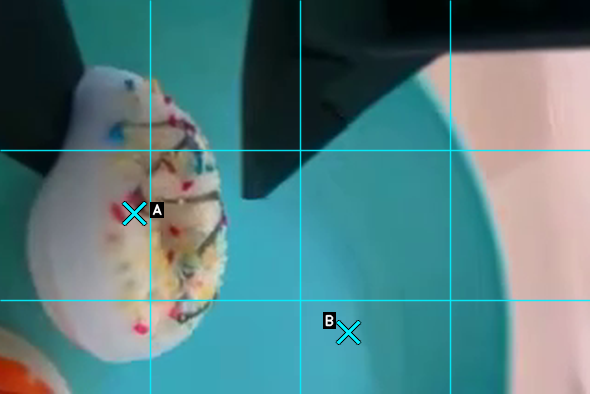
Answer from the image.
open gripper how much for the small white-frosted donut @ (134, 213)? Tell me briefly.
About 3.0 centimeters, judging by the image.
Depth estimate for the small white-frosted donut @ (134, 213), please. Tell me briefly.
Roughly 8.6 centimeters from the viewpoint.
